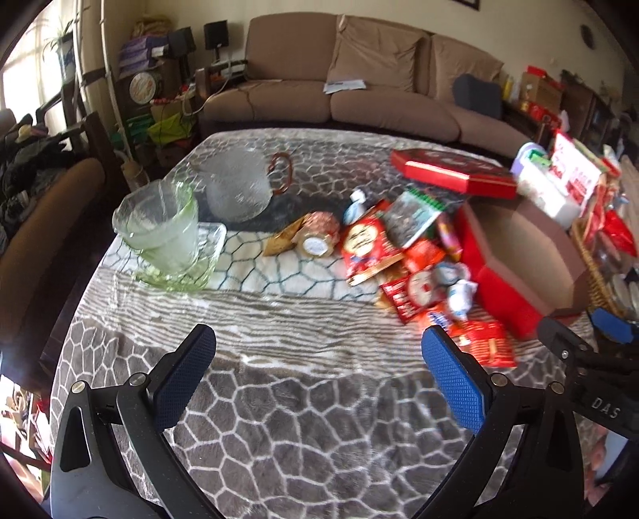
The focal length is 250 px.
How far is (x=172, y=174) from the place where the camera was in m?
0.439

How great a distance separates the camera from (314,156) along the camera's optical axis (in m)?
0.482

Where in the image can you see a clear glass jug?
(236, 187)

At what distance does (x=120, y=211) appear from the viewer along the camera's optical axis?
0.667 feet

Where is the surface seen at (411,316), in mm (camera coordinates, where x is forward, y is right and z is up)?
(231, 95, -59)

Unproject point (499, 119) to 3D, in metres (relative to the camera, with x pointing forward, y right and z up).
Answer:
(1.082, 1.181, 0.896)

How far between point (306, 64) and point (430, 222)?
1436mm

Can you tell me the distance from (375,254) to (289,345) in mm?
134

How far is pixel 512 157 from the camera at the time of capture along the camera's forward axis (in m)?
0.957

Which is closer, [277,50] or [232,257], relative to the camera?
[232,257]

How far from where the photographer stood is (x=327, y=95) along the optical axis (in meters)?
0.957

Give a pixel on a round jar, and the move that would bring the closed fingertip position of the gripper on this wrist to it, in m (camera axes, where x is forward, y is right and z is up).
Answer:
[317,237], offset (0.148, 0.000, 0.058)

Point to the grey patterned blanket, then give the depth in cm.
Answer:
(303,431), 17.3 cm

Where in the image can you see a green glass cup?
(160,223)

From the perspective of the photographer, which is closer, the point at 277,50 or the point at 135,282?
the point at 135,282

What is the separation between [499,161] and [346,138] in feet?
3.411

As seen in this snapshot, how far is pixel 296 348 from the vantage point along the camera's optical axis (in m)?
0.226

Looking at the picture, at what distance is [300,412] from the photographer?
18.5 cm

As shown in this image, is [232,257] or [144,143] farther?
[144,143]

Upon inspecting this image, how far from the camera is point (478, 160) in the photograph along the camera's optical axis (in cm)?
41.2

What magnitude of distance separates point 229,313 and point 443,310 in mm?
229

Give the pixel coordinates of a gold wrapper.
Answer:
[282, 239]
